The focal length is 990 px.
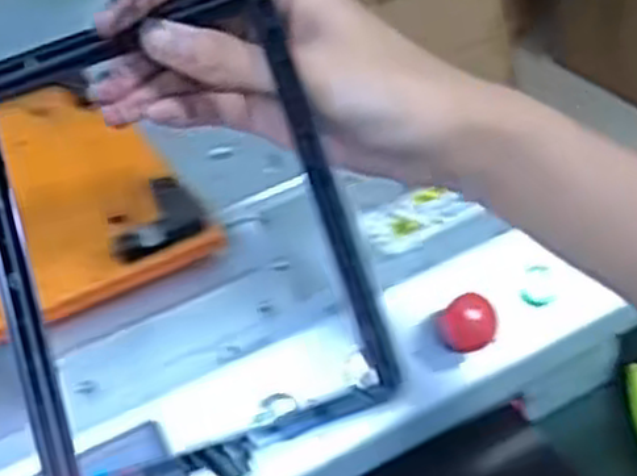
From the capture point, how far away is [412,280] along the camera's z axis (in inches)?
19.63

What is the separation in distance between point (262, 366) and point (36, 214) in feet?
0.416

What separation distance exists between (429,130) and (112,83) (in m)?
0.114

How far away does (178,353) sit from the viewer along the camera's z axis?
1.499 feet

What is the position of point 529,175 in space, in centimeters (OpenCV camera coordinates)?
(7.5, -2.2, 35.1)

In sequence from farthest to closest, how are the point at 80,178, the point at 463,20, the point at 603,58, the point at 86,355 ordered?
the point at 603,58 → the point at 463,20 → the point at 80,178 → the point at 86,355

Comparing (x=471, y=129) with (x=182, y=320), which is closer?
(x=471, y=129)

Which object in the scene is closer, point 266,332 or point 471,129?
point 471,129

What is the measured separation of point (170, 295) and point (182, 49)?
0.143 m

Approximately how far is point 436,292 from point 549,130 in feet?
0.551

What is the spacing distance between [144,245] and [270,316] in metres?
0.070

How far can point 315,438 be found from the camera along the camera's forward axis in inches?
18.04

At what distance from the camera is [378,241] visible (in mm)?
516

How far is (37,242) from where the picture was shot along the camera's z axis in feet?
1.476

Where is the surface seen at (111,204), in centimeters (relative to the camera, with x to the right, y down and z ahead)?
(-9.8, -1.6, 47.4)

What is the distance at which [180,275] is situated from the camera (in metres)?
0.464

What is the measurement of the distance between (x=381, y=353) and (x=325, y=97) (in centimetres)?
10.7

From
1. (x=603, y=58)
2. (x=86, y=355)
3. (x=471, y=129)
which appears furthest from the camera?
(x=603, y=58)

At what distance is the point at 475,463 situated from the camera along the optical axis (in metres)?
0.492

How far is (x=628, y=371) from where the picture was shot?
55.3 centimetres

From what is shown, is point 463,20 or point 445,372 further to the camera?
point 463,20

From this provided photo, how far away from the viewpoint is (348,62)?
36.5 cm

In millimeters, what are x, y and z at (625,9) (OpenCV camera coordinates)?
(666, -494, 2144)
